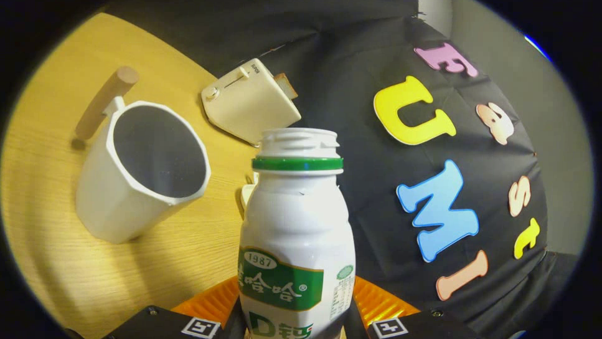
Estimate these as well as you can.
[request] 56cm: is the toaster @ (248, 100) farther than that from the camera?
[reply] Nope
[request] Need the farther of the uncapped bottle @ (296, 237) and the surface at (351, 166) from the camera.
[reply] surface at (351, 166)
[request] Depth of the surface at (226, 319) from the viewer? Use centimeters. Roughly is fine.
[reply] 7
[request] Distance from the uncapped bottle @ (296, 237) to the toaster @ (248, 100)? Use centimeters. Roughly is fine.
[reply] 41
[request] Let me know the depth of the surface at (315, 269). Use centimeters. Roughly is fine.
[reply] 7
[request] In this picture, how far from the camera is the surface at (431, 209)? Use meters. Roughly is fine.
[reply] 0.62
